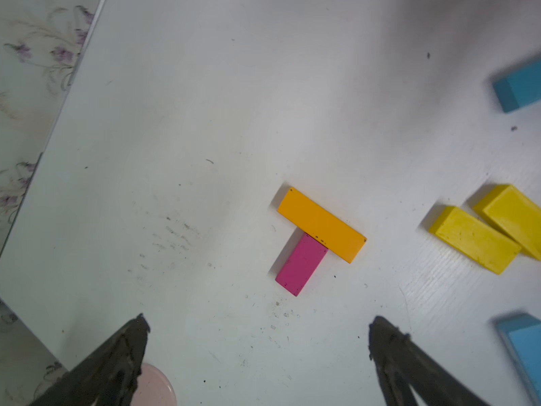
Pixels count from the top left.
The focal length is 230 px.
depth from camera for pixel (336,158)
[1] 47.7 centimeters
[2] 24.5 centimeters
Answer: [2] 24.5 centimeters
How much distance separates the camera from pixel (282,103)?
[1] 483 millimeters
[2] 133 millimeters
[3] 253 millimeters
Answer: [3] 253 millimeters
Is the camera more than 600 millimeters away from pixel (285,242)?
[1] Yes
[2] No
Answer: [2] No
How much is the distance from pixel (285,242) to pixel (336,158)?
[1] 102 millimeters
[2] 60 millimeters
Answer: [1] 102 millimeters
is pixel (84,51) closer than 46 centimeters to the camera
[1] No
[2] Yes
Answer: [2] Yes
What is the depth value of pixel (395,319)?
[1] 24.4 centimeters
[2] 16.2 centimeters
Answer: [1] 24.4 centimeters
